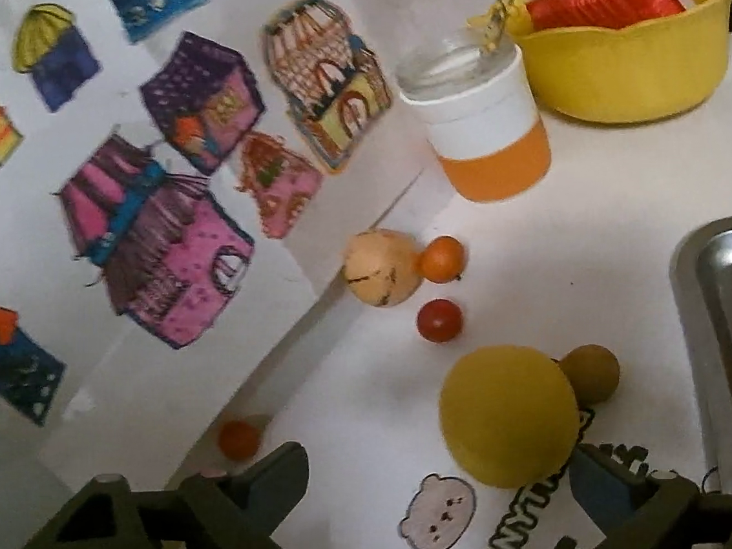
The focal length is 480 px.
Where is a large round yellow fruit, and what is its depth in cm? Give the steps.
Pixel: (510, 416)
Edge pixels: (509, 346), (509, 487)
Size in pixels = 487 − 346 = 141 px
True size ≈ 5.7 cm
Depth = focal length × true size ÷ size in pixels = 480 × 5.7 ÷ 141 = 19.4 cm
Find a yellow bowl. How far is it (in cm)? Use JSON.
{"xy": [653, 69], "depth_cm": 26.0}
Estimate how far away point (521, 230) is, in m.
0.307
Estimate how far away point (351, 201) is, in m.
0.295
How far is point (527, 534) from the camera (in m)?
0.190
